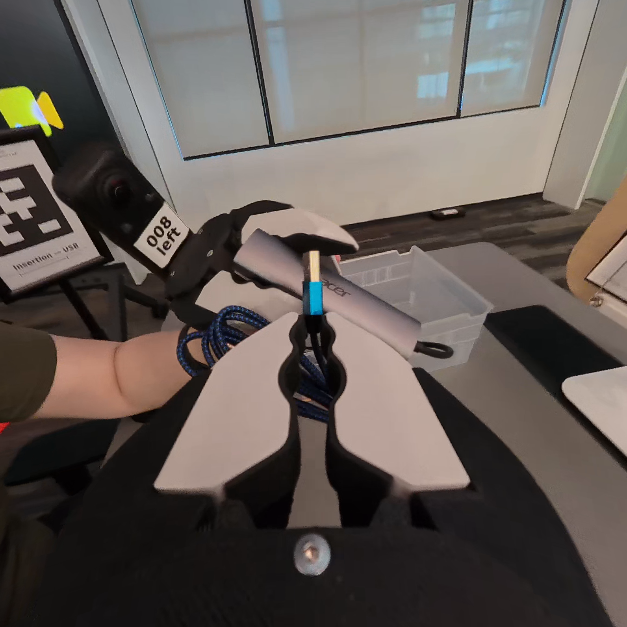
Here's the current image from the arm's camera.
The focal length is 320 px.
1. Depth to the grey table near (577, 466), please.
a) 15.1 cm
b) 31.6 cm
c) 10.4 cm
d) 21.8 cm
b) 31.6 cm
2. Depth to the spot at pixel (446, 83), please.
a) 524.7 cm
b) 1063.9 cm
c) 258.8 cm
c) 258.8 cm
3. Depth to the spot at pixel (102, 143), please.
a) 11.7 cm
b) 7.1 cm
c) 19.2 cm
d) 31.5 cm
c) 19.2 cm
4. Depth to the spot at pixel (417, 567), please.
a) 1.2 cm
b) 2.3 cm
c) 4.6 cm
c) 4.6 cm
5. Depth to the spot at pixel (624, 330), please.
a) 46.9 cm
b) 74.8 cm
a) 46.9 cm
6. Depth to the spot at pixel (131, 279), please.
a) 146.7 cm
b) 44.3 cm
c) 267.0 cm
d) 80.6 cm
c) 267.0 cm
